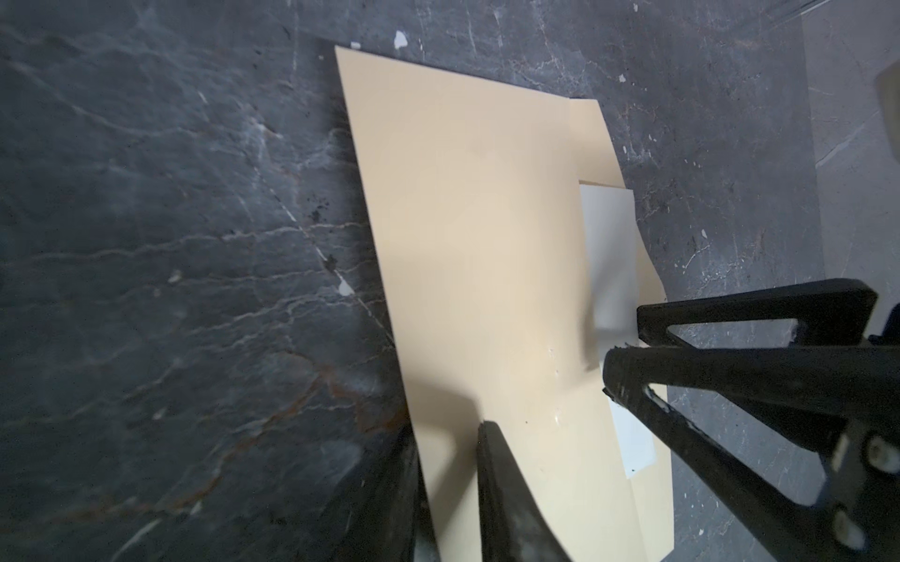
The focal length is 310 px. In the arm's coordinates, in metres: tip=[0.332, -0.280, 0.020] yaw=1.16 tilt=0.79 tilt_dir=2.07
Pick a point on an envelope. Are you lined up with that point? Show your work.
Envelope: pixel (479, 157)
Spot straight below the gripper: (446, 447)
Offset right in the picture ≈ 0.015 m
Offset up in the picture ≈ 0.091 m
Picture right, in the arm's axes = (cos(yaw), sin(yaw)) = (cos(1.16), sin(1.16)) = (0.399, 0.917)
Picture up, in the arm's axes = (-sin(yaw), cos(yaw)) = (-0.917, 0.399)
Move = offset right · picture right + offset up · picture up = 0.015 · (0.399, 0.917) + 0.091 · (-0.917, 0.399) = (-0.077, 0.050) m
Target = tip + move = (0.332, -0.280) + (-0.077, 0.050) = (0.255, -0.230) m
Distance to move = √((-0.077)² + 0.050²) = 0.092 m
Lined up (within 0.02 m)? 0.092 ≥ 0.02, so no
